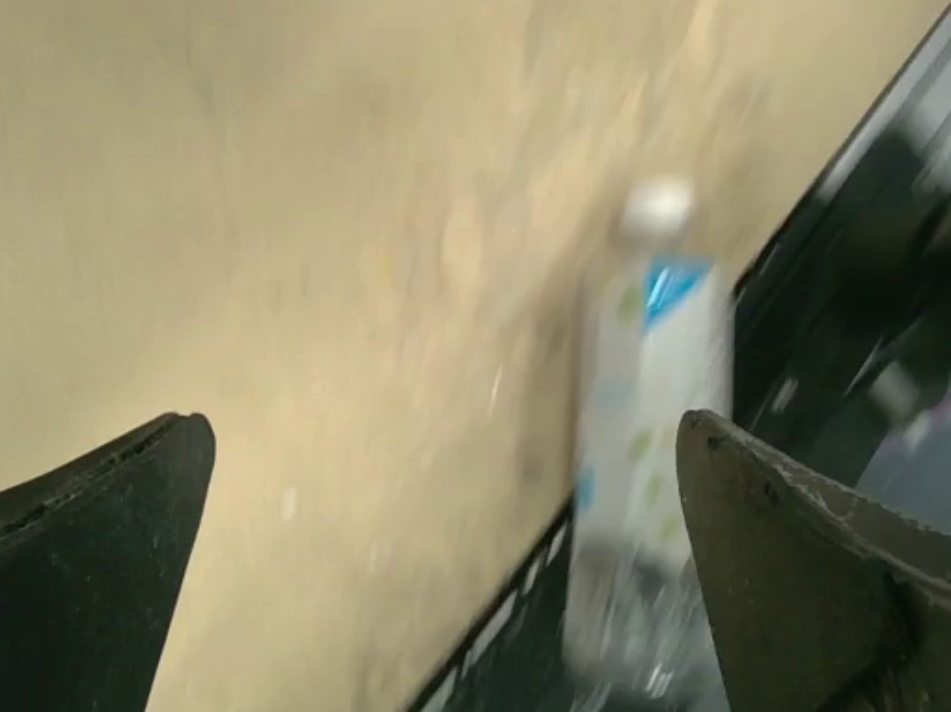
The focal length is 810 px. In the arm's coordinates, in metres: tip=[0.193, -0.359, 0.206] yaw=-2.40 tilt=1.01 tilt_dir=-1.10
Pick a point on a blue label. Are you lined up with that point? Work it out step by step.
Blue label: at (675, 278)
Where the gripper would land if it went straight down: (271, 404)
Gap right in the image ~ 0.167 m
Gap up in the image ~ 0.056 m
Image right, in the arm's axes = (cos(yaw), sin(yaw)) = (cos(-2.40), sin(-2.40)) = (-0.737, -0.675)
Image up, in the arm's axes = (-sin(yaw), cos(yaw)) = (0.675, -0.737)
Move = gap right * image right + gap up * image up = 0.167 * (-0.737, -0.675) + 0.056 * (0.675, -0.737) = (-0.085, -0.154) m
Target = tip + move = (0.193, -0.359) + (-0.085, -0.154) = (0.108, -0.513) m
Length of the move = sqrt((-0.085)**2 + (-0.154)**2) = 0.176 m
Lined up (within 0.02 m)? 0.176 >= 0.02, so no
